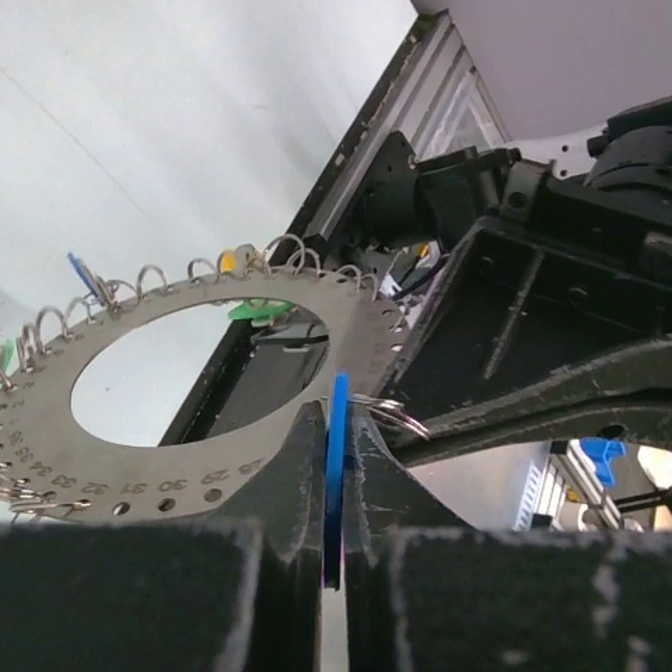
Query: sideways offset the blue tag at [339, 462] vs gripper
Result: right 0.1 cm
